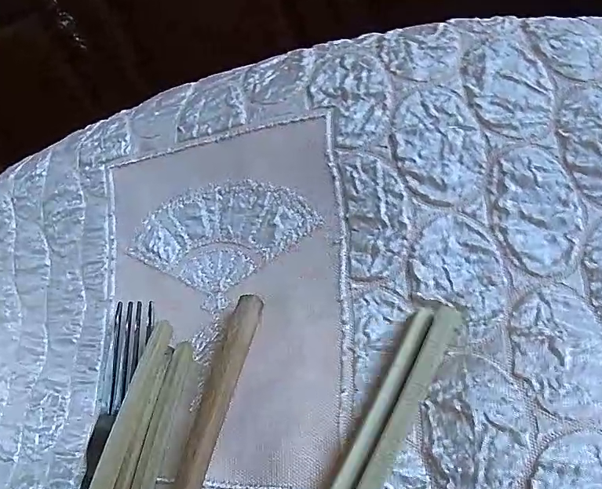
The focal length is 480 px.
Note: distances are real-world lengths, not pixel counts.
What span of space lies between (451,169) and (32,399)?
192 mm

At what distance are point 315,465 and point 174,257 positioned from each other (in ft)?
0.332

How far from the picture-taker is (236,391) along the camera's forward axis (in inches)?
5.81

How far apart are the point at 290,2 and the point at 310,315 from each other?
2.262 ft

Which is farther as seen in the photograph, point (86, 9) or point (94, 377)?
point (86, 9)

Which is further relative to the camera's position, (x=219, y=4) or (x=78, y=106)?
(x=78, y=106)

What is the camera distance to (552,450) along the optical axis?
10.3cm

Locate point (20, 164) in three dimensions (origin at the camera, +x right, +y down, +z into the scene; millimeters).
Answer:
(-158, -57, 245)

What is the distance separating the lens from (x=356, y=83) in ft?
0.567

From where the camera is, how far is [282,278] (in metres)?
0.167

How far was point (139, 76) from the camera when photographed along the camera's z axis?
2.693 feet

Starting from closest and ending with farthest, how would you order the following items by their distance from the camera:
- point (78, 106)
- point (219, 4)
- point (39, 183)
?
1. point (39, 183)
2. point (219, 4)
3. point (78, 106)

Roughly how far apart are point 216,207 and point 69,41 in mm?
794

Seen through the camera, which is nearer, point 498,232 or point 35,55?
point 498,232

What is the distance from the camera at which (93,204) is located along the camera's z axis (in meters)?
0.209

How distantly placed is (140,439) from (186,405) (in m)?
0.019

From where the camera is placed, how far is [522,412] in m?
0.113

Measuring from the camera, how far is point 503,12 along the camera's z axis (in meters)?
0.650

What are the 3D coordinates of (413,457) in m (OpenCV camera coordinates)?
(0.030, 0.054, 0.115)

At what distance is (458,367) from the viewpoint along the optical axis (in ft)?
0.419

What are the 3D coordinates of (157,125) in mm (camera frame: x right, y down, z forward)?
(-62, -56, 205)

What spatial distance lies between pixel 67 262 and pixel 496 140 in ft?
0.609

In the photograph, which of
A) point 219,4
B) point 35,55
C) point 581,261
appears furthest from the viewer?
point 35,55
